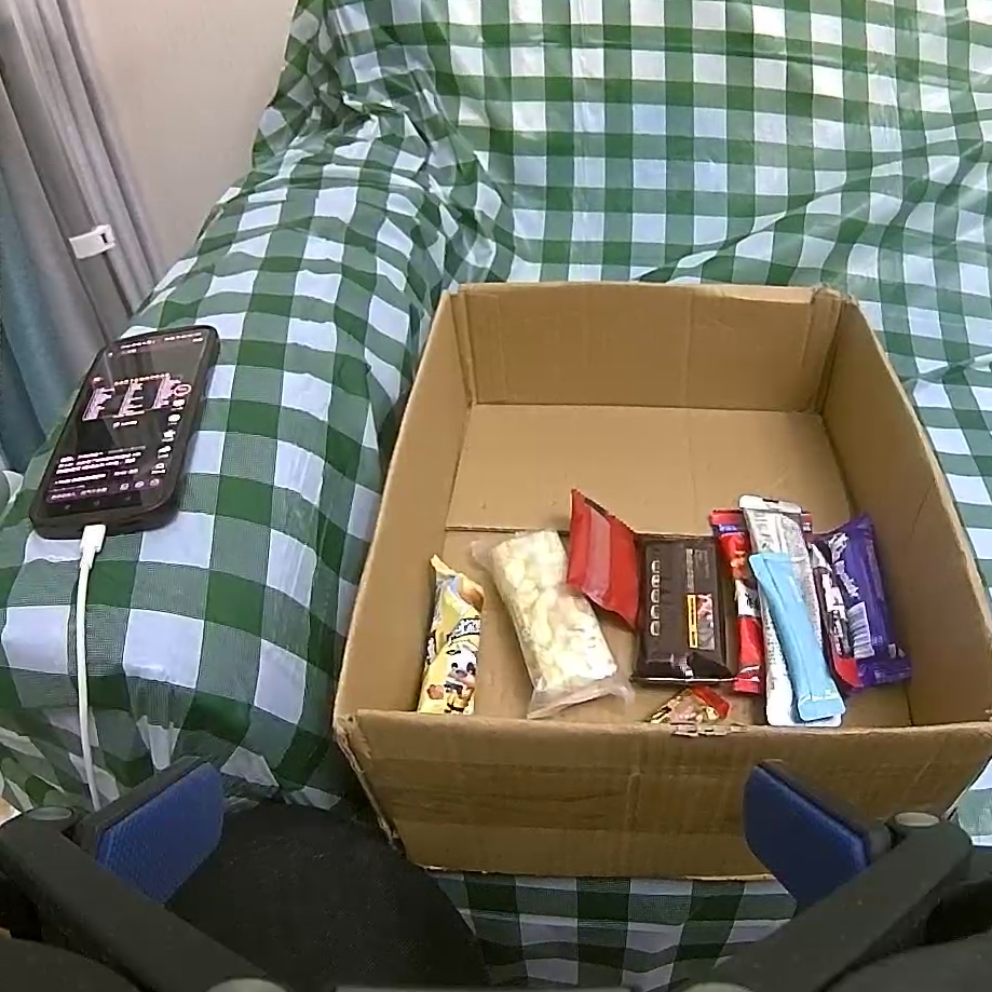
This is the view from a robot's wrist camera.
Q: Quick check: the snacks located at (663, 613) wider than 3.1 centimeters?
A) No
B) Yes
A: B) Yes
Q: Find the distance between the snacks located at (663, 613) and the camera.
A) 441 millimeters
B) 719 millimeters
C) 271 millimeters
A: A) 441 millimeters
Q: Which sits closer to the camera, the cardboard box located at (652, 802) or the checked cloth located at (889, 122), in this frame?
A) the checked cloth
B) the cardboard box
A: B) the cardboard box
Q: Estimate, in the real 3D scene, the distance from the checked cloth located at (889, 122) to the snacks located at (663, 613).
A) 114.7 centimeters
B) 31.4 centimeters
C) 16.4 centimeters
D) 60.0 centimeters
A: D) 60.0 centimeters
